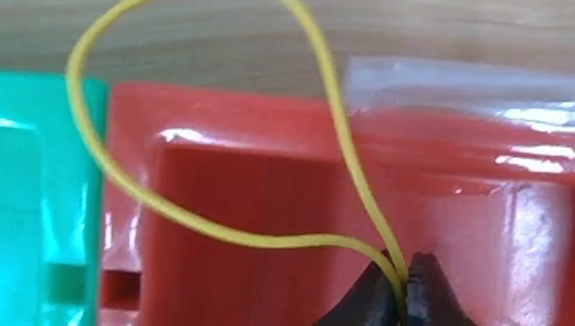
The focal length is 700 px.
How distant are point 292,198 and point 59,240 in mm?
79

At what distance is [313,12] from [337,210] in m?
0.055

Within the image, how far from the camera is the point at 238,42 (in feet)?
0.658

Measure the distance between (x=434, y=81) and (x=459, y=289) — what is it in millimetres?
91

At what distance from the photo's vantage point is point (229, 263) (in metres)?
0.168

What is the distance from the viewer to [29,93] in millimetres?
128

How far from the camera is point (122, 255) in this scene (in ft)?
0.410

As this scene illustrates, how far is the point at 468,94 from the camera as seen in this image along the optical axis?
116mm

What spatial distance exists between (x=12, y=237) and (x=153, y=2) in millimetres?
76

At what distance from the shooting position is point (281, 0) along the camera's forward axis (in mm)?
198

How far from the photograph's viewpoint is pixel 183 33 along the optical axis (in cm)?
20.3

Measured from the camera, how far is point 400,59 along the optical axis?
193 millimetres

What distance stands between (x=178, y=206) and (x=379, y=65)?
0.043 metres

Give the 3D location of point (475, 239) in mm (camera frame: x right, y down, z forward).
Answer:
(53, 21, 189)

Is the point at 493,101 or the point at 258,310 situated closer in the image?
the point at 493,101

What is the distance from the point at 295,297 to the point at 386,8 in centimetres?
8.5

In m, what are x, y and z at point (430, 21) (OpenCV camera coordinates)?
(0.040, -0.039, 0.190)

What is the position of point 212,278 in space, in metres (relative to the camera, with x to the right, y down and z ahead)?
(-0.015, 0.025, 0.155)

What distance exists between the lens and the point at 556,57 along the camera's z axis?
0.605ft
